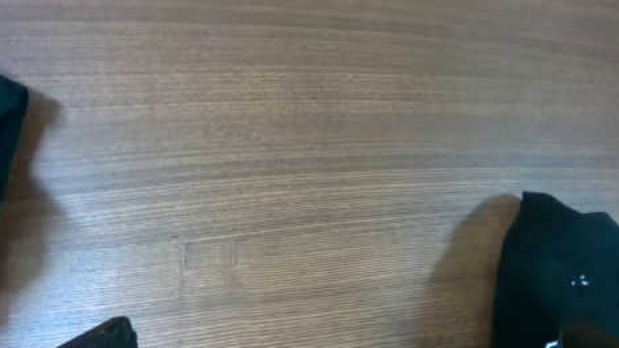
The depth of the spot at (424, 38) is 0.418 metres.
How much farther the spot at (151, 300) is than the spot at (567, 342) from the camera: 0.233 metres.
Measured from the camera, the spot at (242, 4) is 0.392 metres away.
Taking depth into account, the spot at (454, 175) and the spot at (242, 4) are 0.243 metres apart.
From where the picture was taken, the spot at (200, 166) is about 0.350 metres away.
Along the camera's viewing axis, the spot at (95, 194) is 0.331 metres out.
Looking through the camera, the spot at (454, 175) is about 0.386 metres away.
